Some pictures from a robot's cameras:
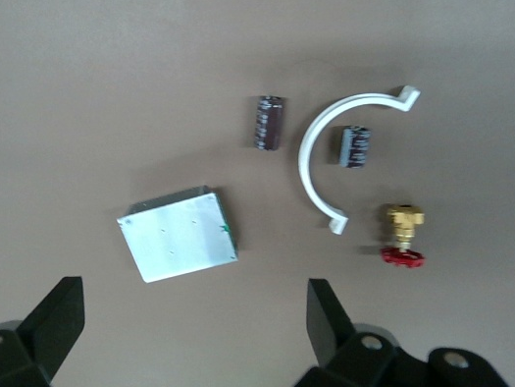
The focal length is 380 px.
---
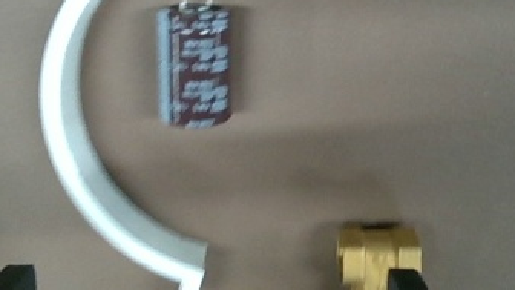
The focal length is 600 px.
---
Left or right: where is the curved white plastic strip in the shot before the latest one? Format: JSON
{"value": "right"}
